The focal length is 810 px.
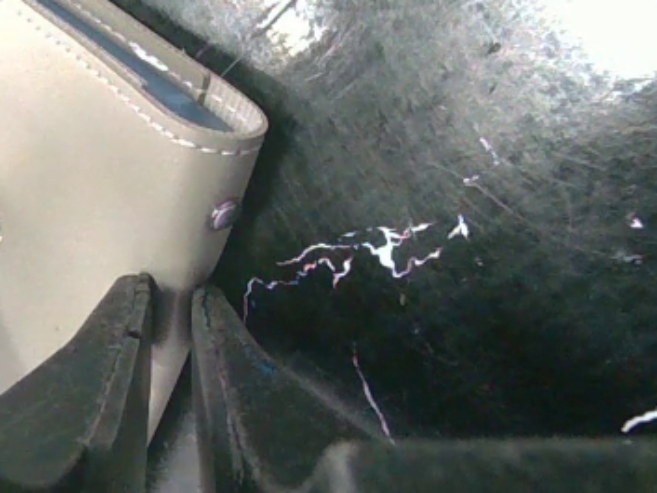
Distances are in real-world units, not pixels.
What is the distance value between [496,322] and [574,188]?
0.023 meters

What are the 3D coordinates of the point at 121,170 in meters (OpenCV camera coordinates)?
(-0.036, -0.013, 0.134)

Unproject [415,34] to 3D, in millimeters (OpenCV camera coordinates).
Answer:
(12, -30, 116)

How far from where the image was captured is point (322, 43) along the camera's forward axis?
125 mm

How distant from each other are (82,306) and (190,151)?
4.6cm

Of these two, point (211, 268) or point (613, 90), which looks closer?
point (613, 90)

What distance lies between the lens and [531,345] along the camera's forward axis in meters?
0.120

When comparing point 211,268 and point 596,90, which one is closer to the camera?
point 596,90

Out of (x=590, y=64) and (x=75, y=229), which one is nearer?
(x=590, y=64)

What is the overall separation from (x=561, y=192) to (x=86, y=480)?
74 mm

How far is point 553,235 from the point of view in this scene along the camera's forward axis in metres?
0.114

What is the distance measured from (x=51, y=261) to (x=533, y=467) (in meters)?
0.135

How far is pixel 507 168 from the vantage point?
115 mm

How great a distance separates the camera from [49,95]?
0.140m

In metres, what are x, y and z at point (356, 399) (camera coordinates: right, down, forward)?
(0.004, 0.025, 0.139)

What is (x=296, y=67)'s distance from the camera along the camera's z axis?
0.128 metres

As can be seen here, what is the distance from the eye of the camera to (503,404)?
0.125 m

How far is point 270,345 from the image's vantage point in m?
0.147

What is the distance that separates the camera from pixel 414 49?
0.117 metres
